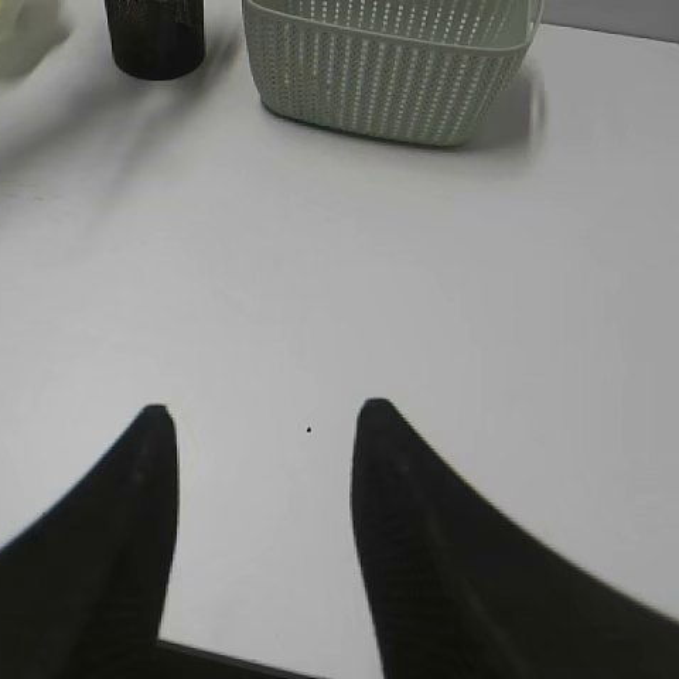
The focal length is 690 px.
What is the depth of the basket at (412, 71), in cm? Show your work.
True span ≈ 18.0 cm
Edge pixels: (252, 72), (515, 72)
Apparent span = 515 - 252 = 263 px
Distance = focal length * true span / apparent span = 690 * 18.0 / 263 = 47.2 cm
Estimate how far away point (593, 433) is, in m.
0.369
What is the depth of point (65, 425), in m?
0.363
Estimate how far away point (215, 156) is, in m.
0.497
